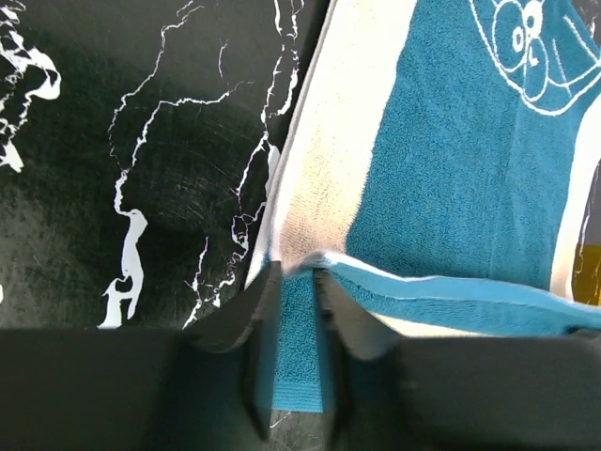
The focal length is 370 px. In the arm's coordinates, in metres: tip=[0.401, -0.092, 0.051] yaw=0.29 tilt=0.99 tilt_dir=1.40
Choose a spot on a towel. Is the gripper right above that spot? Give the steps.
Towel: pixel (433, 178)
Spot straight below the gripper: (253, 265)
Error right in the picture ≈ 0.127 m
Error up in the picture ≈ 0.051 m
Picture right, in the arm's axes = (cos(yaw), sin(yaw)) = (cos(0.29), sin(0.29)) = (0.958, 0.286)
Picture up, in the arm's axes = (-sin(yaw), cos(yaw)) = (-0.286, 0.958)
Move = error right * picture right + error up * picture up = 0.127 * (0.958, 0.286) + 0.051 * (-0.286, 0.958) = (0.107, 0.085) m
Goal = tip + move = (0.401, -0.092) + (0.107, 0.085) = (0.508, -0.007) m
Length of the move = sqrt(0.107^2 + 0.085^2) = 0.137 m
Lined up (within 0.02 m)? 0.137 >= 0.02, so no
